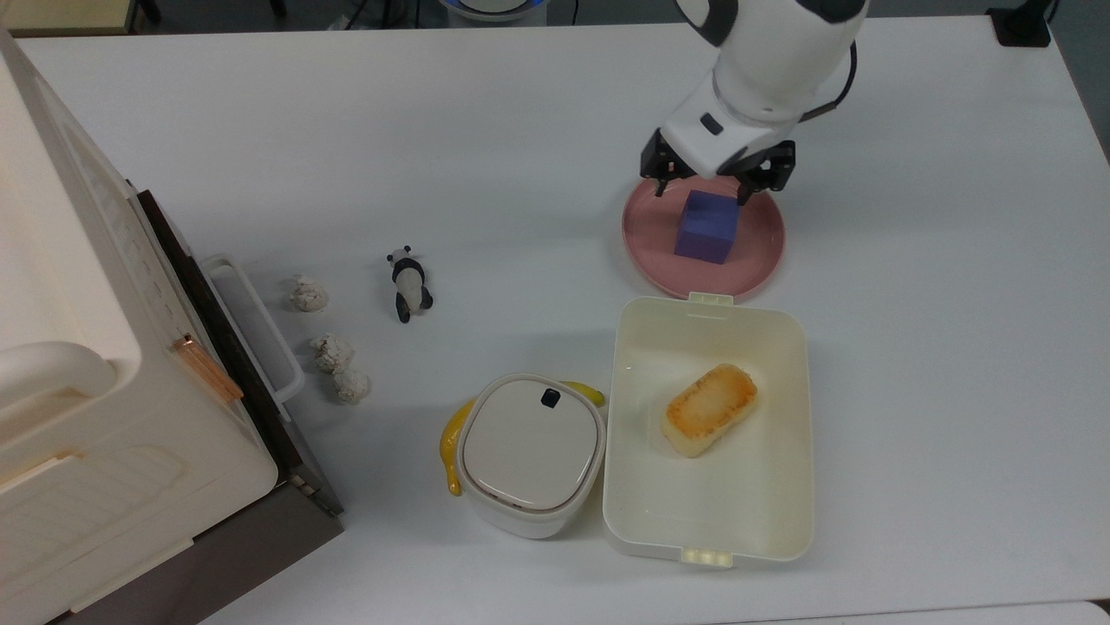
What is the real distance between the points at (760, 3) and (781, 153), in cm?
23.8
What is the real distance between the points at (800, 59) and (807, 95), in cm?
6.9
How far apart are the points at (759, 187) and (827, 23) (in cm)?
28.9
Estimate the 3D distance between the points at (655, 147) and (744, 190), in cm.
13.4
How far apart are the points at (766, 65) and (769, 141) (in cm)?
10.4
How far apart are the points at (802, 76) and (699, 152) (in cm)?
10.4
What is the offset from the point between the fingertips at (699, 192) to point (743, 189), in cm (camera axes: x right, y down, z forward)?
4.4, 0.0, -1.9
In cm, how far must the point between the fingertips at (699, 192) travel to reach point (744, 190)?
4.9
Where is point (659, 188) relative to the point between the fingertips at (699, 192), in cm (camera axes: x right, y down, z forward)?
-4.7, 0.0, -2.2
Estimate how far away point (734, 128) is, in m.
0.65
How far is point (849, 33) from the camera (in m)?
0.55
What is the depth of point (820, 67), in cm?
57.1
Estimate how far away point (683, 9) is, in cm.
62.2
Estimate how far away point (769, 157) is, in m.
0.77
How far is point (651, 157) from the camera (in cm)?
77.2
